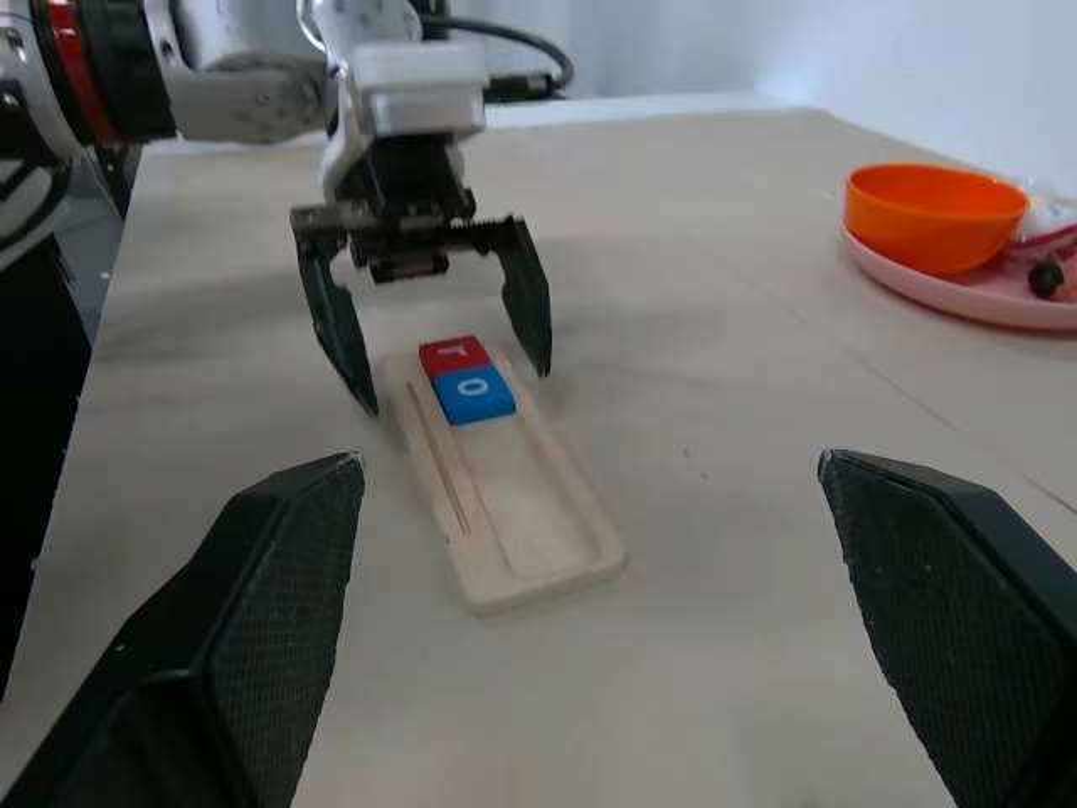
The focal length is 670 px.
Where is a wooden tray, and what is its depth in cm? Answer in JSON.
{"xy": [529, 531], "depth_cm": 24.5}
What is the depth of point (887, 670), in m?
0.084
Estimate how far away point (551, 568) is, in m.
0.232
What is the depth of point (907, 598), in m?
0.079
